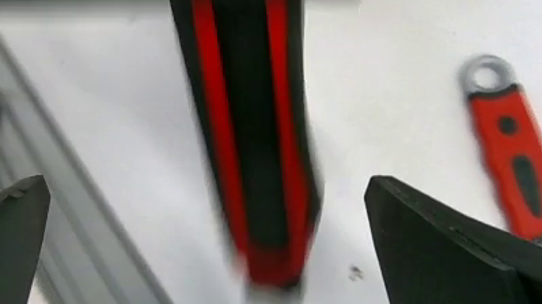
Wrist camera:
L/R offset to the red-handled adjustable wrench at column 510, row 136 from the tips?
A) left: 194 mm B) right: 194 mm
B
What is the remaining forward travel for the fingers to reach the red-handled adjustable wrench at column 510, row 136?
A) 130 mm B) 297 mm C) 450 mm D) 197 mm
A
